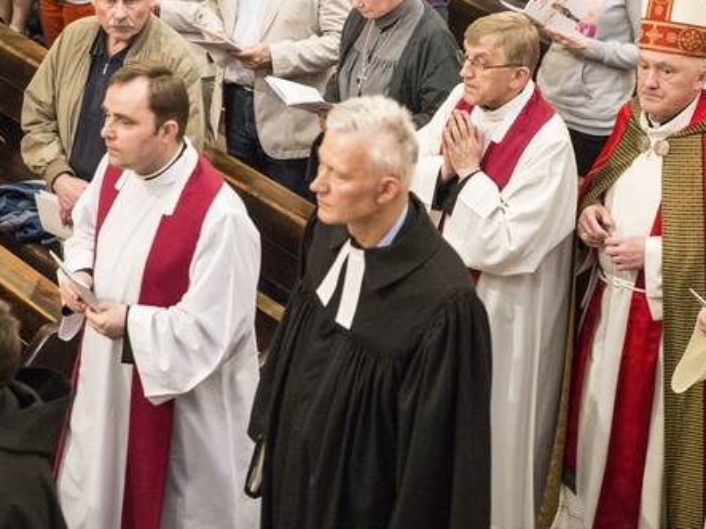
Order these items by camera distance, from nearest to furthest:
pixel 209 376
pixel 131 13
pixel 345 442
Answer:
pixel 345 442 → pixel 209 376 → pixel 131 13

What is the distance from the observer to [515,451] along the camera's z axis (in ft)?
31.9

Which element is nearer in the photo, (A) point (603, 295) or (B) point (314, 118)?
(A) point (603, 295)

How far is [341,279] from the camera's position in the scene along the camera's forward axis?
23.2 ft

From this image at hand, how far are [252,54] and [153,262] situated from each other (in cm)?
318

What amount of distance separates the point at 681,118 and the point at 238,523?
184cm

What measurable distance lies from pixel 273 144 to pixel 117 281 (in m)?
3.47

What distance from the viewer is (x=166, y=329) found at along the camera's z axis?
788cm

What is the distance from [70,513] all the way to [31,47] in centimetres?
504

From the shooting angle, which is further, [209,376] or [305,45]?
[305,45]

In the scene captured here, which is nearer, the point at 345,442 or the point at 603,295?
the point at 345,442

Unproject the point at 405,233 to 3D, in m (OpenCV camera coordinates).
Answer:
(0.12, -0.07, 6.88)

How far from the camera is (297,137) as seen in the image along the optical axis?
38.1 ft

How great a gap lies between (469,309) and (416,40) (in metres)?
3.67

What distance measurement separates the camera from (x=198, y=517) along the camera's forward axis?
339 inches

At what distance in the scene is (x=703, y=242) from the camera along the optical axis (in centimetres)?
910

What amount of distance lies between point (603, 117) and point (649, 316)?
7.57 ft

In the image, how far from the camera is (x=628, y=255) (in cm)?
907

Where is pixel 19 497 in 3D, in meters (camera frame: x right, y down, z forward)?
(-0.67, 0.47, 6.03)

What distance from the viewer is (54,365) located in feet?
30.2

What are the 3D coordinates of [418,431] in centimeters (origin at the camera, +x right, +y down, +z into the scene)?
(15, 37, 671)

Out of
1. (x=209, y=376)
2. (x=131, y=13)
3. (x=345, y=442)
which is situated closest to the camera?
(x=345, y=442)

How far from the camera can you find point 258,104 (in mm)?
11618
